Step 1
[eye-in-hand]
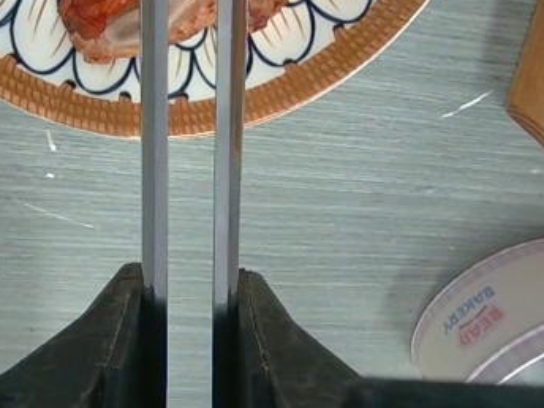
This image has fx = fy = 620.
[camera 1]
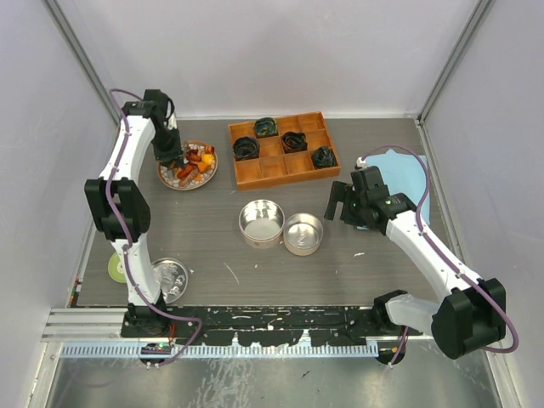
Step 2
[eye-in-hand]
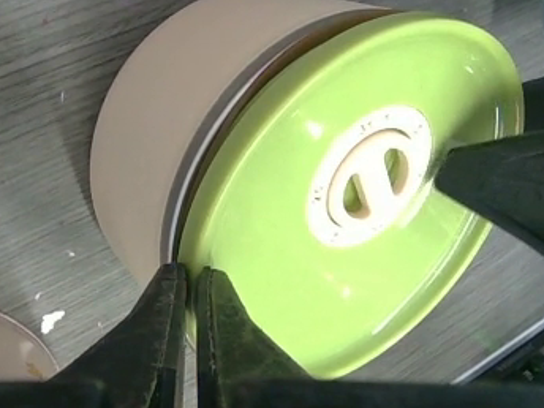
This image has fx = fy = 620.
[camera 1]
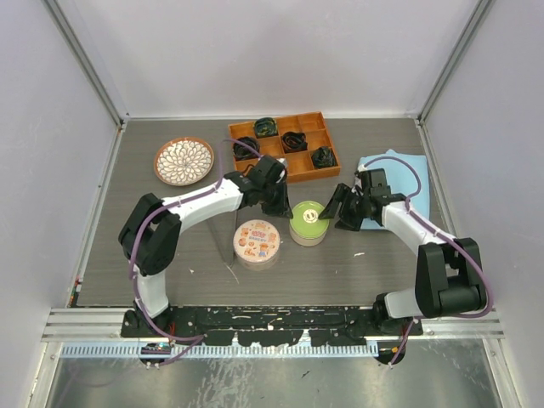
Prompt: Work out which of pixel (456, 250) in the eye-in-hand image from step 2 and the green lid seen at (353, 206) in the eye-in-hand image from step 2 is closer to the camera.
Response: The green lid seen at (353, 206) in the eye-in-hand image from step 2.

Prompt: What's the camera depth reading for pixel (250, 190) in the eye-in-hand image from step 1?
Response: 11.7 inches.

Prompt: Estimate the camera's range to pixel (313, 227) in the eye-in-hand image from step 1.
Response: 12.5 inches.

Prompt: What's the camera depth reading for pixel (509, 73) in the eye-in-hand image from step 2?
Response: 7.0 inches.

